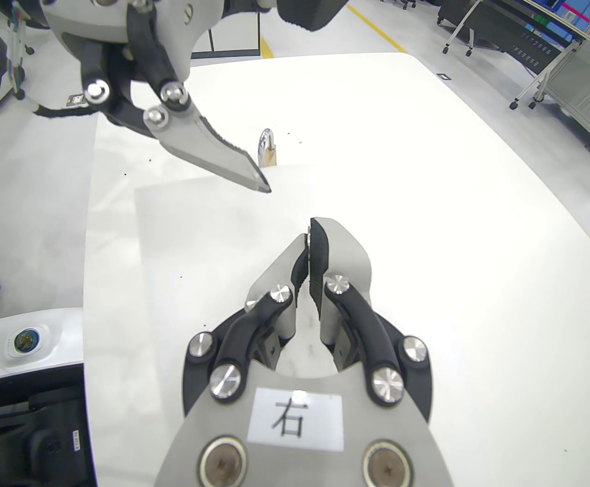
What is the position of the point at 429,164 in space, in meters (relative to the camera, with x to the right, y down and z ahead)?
(0.181, -0.092, 0.297)

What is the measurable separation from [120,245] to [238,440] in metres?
0.236

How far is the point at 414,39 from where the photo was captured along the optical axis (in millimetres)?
2447

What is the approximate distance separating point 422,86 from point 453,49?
324.3 centimetres

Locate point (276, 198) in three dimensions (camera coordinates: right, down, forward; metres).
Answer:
(-0.023, -0.037, 0.248)

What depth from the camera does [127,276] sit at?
19.6cm

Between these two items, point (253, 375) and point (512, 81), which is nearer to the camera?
point (253, 375)

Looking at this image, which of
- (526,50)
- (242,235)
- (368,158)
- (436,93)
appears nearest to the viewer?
(242,235)

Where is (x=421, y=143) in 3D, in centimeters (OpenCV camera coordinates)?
(18.1, -12.8, 31.7)

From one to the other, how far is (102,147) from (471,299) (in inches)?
18.51

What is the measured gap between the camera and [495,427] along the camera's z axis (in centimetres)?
15.7

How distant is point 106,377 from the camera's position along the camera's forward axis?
6.14 inches

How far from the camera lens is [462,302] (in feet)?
0.677

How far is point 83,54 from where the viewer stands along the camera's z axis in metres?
0.073

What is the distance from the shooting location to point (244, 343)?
0.064 m

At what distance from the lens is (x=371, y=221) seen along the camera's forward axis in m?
0.243

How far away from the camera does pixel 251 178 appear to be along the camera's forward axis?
0.290 ft

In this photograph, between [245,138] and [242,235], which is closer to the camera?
[242,235]

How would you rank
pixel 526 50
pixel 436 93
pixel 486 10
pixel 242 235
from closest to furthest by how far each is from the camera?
pixel 242 235 → pixel 436 93 → pixel 526 50 → pixel 486 10

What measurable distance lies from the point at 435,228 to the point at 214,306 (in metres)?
0.245

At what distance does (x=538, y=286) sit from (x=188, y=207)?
15.37 inches

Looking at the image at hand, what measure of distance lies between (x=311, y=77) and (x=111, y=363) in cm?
46.9

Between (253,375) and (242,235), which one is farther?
(242,235)
